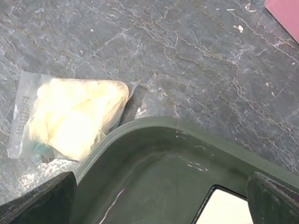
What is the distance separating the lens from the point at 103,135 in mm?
285

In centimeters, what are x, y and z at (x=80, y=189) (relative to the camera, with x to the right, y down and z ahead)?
(-5.5, 6.2, 24.0)

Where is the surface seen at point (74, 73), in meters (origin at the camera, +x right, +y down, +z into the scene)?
(-0.079, -0.040, 0.329)

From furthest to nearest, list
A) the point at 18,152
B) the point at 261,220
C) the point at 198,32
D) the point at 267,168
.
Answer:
the point at 198,32 > the point at 18,152 > the point at 267,168 > the point at 261,220

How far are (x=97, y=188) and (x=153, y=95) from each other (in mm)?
107

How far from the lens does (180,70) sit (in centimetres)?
31.0

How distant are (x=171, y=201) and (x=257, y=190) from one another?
158 mm

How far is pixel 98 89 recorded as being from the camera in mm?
300

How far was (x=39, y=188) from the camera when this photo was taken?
4.79 inches

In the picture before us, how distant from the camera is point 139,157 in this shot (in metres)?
0.28

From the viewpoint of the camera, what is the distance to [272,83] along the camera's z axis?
0.29 meters

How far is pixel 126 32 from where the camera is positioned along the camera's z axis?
0.33 meters

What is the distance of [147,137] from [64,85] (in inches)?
4.17

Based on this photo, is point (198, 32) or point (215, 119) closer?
point (215, 119)

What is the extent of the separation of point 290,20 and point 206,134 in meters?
0.15

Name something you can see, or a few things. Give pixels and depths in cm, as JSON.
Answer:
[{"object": "dark tray", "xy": [150, 135], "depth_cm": 25.3}, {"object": "whitish bag", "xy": [72, 116], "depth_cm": 29.2}]

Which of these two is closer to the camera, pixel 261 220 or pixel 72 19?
pixel 261 220

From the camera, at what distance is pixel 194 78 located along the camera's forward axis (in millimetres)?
306
